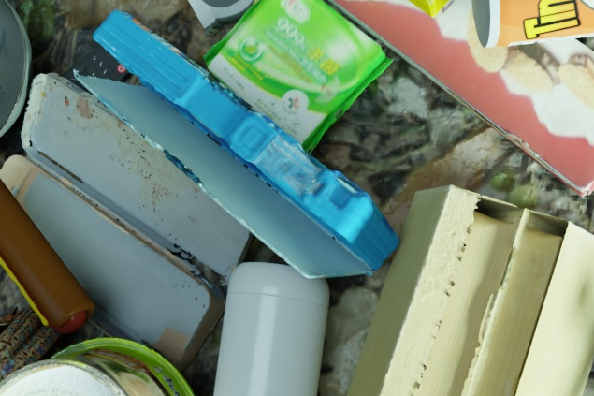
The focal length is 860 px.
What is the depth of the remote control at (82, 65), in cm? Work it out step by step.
Edge pixels: (10, 153), (110, 54)
Physical span across the line of sight ≈ 11.5 cm
Span in pixels = √((110 − 10)² + (153 − 54)²) = 141 px
Depth = focal length × physical span ÷ span in pixels = 860 × 11.5 ÷ 141 = 70.1 cm
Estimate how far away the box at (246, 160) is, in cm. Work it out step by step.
Edge pixels: (93, 35), (385, 261)
Physical span across the line of sight ≈ 24.9 cm
Span in pixels = √((385 − 93)² + (261 − 35)²) = 369 px
Depth = focal length × physical span ÷ span in pixels = 860 × 24.9 ÷ 369 = 58.0 cm
